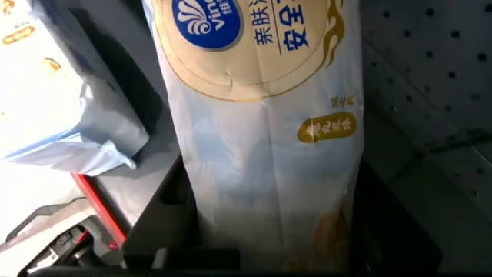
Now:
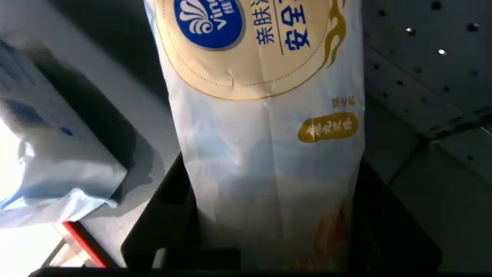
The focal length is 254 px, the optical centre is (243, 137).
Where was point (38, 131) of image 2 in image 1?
[94, 78]
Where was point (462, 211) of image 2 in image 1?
[443, 220]
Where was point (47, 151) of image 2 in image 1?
[100, 98]
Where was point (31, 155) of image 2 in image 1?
[90, 97]
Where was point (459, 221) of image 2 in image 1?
[439, 229]
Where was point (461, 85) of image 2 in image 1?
[462, 106]
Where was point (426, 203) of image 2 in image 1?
[414, 209]
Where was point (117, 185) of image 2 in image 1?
[138, 148]
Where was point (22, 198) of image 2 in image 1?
[78, 134]
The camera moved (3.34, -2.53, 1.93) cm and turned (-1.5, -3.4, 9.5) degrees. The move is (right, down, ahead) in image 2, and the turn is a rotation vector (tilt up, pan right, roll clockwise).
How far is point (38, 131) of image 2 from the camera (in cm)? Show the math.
Same point in image 1: (94, 78)
Lens distortion: small
Corrected for the turn = (94, 78) rotated by (1.5, 3.4, -9.5) degrees = (105, 97)
Parallax in x = 105 - 38 = 67 px
Pixels from centre = 105 - 243 = -138 px
Depth = (focal length * move right - pixels from centre * move ahead) / parallax = (254 * 3.34 - (-138) * 1.93) / 67 = (848.36 - (-266.34)) / 67 = 1114.7 / 67 = 16.6 cm
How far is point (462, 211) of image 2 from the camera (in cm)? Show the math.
Same point in image 1: (443, 220)
Lens distortion: small
Corrected for the turn = (443, 220) rotated by (1.5, 3.4, -9.5) degrees = (478, 180)
Parallax in y = 180 - 211 = -31 px
Pixels from centre = 180 - 137 = 43 px
Depth = (focal length * move down - pixels from centre * move ahead) / parallax = (254 * (-2.53) - 43 * 1.93) / (-31) = (-642.62 - 82.99) / (-31) = -725.61 / (-31) = 23.4 cm
